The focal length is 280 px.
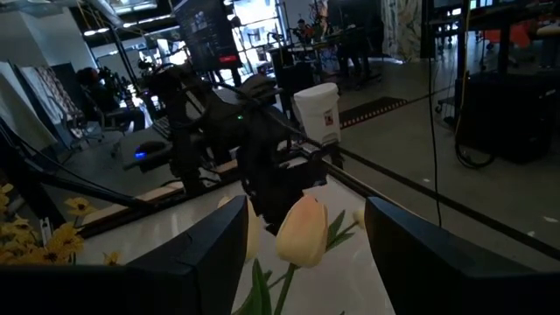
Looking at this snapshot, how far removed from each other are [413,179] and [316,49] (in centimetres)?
349.9

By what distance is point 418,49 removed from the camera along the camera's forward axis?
17.421 ft

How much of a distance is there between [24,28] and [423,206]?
5735 millimetres

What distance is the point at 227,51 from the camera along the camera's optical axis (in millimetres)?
1259

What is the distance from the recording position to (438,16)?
9.027 ft

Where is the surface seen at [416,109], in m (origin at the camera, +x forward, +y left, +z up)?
(3.452, -1.637, 0.590)

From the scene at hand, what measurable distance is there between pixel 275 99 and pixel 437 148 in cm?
188.4

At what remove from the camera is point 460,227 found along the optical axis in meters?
1.671

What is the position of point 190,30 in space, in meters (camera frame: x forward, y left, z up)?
(1.470, 0.474, 0.664)

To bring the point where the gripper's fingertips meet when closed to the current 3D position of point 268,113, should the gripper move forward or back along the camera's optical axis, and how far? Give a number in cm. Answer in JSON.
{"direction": "forward", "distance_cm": 28.8}

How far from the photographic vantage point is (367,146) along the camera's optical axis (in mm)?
2900

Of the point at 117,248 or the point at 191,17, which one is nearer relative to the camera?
the point at 117,248

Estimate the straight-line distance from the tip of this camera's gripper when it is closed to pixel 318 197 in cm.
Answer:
63.1

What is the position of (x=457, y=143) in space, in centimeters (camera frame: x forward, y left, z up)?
(233.4, -144.1, 12.0)

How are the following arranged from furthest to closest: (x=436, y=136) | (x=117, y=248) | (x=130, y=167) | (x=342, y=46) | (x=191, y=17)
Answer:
(x=342, y=46), (x=436, y=136), (x=191, y=17), (x=130, y=167), (x=117, y=248)

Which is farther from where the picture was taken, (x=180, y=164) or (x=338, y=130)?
(x=338, y=130)

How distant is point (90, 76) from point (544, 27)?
524.0 cm

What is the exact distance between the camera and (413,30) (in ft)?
17.124

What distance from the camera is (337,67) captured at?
5.144m

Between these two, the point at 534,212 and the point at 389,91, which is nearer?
the point at 534,212

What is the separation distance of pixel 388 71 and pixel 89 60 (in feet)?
17.060

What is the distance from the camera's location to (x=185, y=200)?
869 mm

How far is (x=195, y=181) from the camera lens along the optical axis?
0.890 meters

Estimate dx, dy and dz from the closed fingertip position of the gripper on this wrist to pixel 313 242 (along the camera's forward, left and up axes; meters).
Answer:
(0.074, -0.010, -0.035)

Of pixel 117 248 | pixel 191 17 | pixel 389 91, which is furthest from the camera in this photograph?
pixel 389 91

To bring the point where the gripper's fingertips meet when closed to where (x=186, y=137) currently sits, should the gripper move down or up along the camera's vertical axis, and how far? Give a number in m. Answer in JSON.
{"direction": "up", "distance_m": 0.074}

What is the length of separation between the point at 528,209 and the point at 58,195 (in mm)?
2261
